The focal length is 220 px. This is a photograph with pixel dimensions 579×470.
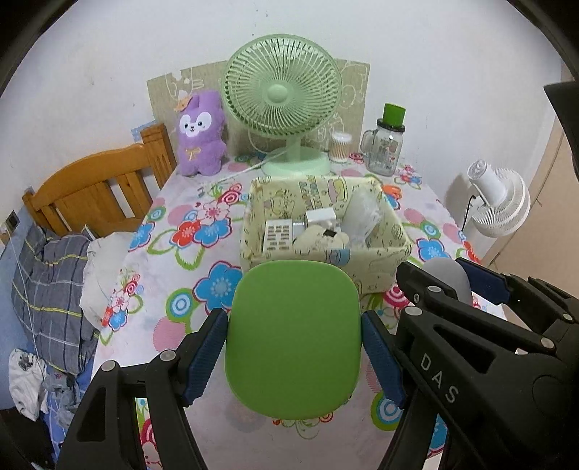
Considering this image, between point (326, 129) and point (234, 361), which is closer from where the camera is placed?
point (234, 361)

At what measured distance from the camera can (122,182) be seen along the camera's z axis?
1.845ft

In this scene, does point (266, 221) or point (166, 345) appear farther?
point (266, 221)

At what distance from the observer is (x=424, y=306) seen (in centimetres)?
8.6

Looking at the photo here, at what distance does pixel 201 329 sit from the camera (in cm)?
9.1

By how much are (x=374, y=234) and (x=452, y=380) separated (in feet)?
0.977

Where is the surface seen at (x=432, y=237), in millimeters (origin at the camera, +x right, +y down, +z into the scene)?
(281, -31, 383)

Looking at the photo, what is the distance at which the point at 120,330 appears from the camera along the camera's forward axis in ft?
0.839

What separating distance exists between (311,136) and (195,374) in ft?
2.109

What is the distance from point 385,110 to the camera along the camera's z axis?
0.410 meters

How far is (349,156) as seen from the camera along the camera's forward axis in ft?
1.938

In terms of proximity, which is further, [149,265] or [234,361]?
[149,265]

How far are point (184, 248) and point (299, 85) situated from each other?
344 millimetres

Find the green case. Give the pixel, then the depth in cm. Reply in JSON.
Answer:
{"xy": [293, 340], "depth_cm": 10.8}

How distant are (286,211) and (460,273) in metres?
0.291

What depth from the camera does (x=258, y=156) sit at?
0.579 metres

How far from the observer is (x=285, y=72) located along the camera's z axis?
0.270 meters

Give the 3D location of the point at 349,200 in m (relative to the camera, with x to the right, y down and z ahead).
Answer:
(0.093, -0.086, 0.351)
